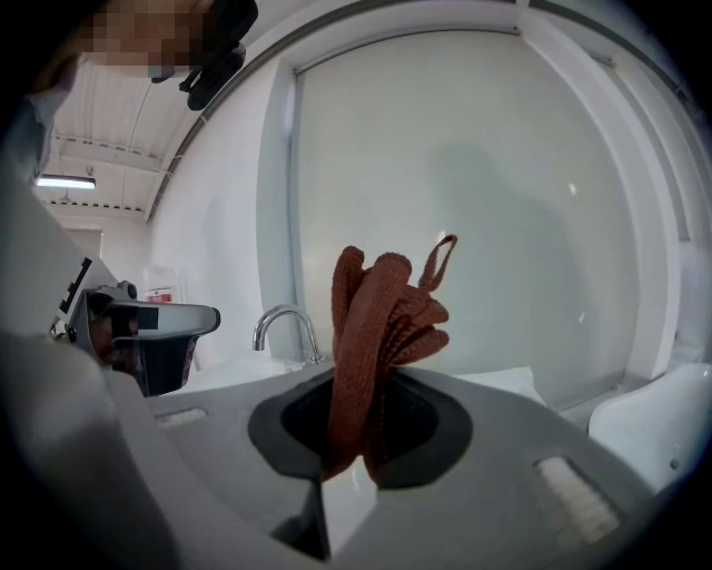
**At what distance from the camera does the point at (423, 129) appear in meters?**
0.462 m or so.

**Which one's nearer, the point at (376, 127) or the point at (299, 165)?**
The point at (376, 127) is nearer.

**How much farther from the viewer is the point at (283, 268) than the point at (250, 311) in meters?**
Roughly 0.087 m.

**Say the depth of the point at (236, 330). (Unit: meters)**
Depth: 0.624 m.

